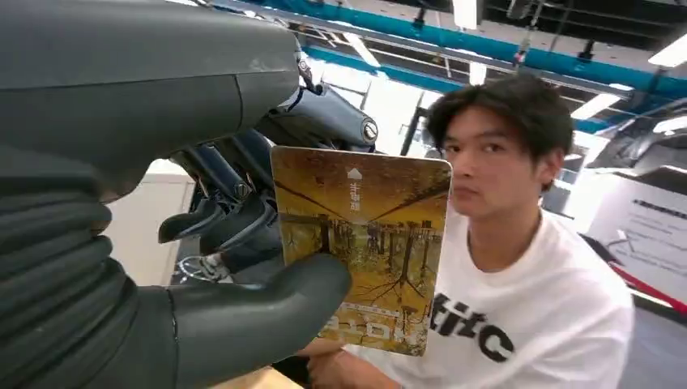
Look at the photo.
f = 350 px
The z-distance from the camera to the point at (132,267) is 55 cm.
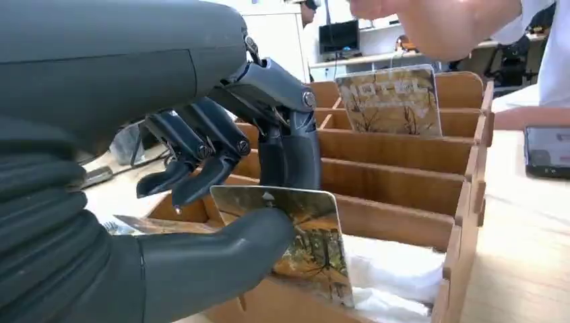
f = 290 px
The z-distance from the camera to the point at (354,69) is 263 cm.
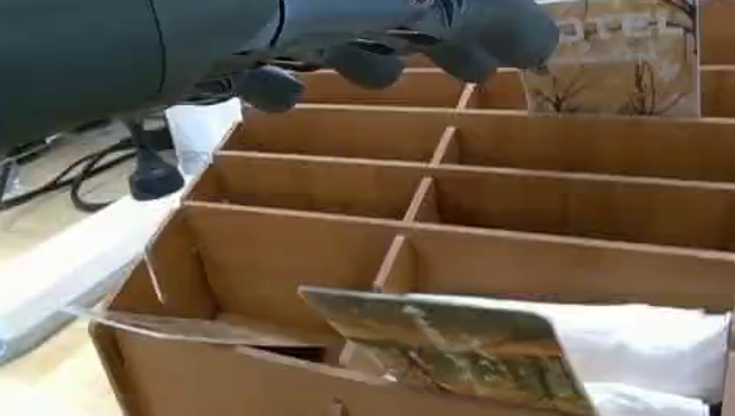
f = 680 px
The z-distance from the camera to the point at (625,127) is 22 cm.
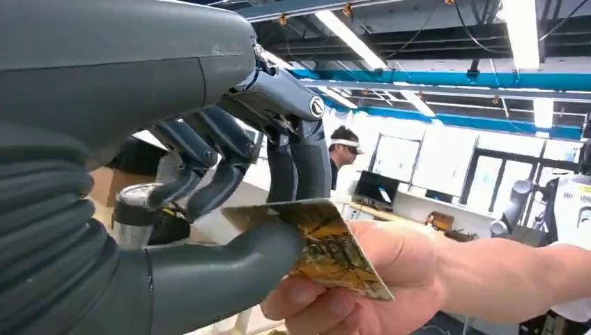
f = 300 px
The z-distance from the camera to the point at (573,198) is 136 cm.
